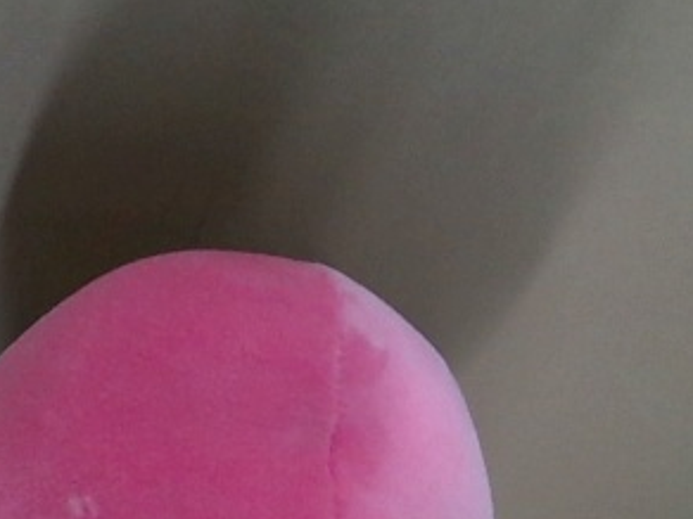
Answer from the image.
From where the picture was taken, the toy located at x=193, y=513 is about 0.163m away.
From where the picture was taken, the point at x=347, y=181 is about 0.284m away.
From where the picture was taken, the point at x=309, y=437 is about 0.174m away.
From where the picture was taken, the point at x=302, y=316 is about 0.189m away.
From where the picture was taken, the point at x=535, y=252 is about 0.311m away.
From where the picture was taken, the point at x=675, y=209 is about 0.318m away.
